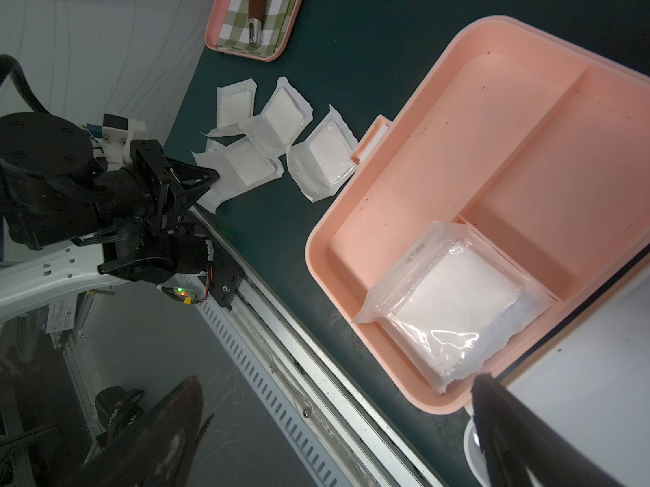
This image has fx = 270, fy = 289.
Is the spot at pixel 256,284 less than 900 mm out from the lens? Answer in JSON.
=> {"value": true}
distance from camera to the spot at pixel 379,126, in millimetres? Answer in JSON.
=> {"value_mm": 239}
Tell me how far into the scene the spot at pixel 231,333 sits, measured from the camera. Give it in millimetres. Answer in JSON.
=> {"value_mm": 459}
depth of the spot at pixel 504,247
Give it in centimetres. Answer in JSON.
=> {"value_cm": 18.7}
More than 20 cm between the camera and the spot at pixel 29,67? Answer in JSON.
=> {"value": true}
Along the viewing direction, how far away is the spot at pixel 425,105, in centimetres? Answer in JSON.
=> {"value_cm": 21.5}
